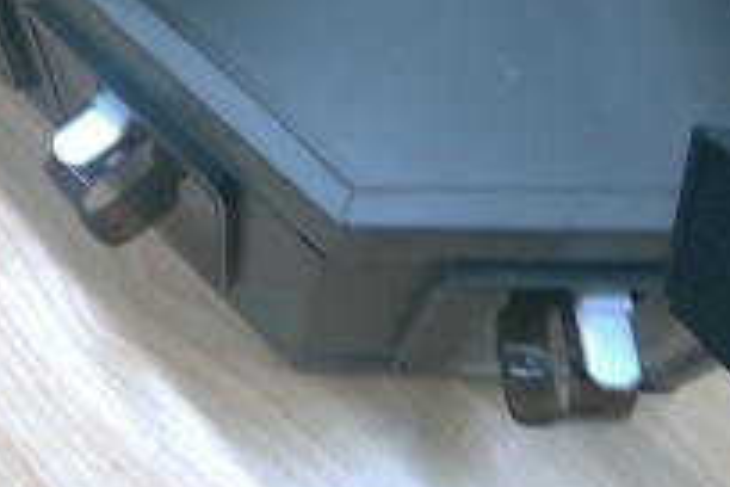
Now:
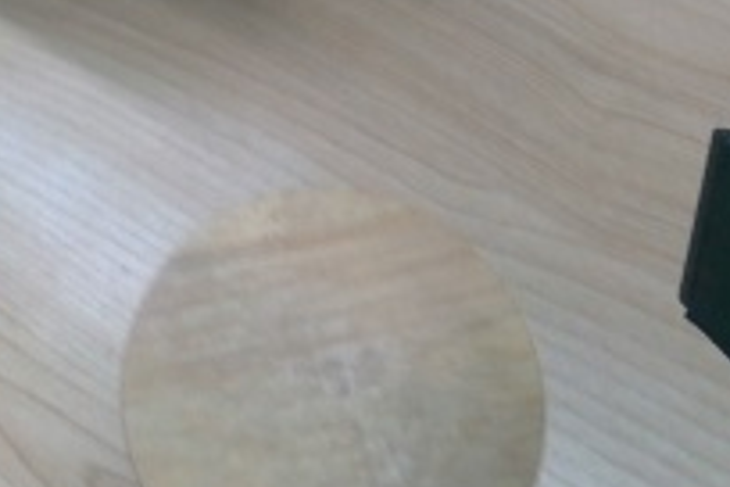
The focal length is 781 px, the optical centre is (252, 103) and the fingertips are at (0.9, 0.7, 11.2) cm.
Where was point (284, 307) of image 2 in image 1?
out of view
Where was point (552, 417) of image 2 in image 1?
out of view
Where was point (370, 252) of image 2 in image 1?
out of view
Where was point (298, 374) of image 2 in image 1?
out of view
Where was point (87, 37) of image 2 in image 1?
[283, 458]
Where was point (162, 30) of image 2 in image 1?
[359, 465]
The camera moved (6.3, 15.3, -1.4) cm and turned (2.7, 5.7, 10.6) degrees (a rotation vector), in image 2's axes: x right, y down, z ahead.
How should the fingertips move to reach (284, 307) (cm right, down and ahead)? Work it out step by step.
Match in image 1: out of view, so can't triangulate
Estimated depth ≈ 12.5 cm
Right of the camera = (x − centre x) × depth ÷ focal length = (284 − 252) × 12.5 ÷ 781 = 0.5 cm
Down from the camera = (y − centre y) × depth ÷ focal length = (307 − 103) × 12.5 ÷ 781 = 3.3 cm
From the fingertips = (right, down, depth) − fingertips = (0.5, 3.3, 12.5) − (0.9, 0.7, 11.2) = (-0.4, 2.6, 1.3) cm
Is that point where the fingertips would close? no
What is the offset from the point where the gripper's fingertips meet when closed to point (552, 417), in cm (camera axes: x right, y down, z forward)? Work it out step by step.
Match in image 1: out of view, so can't triangulate
Estimated depth ≈ 19.6 cm
Right of the camera = (x − centre x) × depth ÷ focal length = (552 − 252) × 19.6 ÷ 781 = 7.5 cm
Down from the camera = (y − centre y) × depth ÷ focal length = (417 − 103) × 19.6 ÷ 781 = 7.9 cm
From the fingertips = (right, down, depth) − fingertips = (7.5, 7.9, 19.6) − (0.9, 0.7, 11.2) = (6.6, 7.2, 8.4) cm
Is that point where the fingertips would close? no
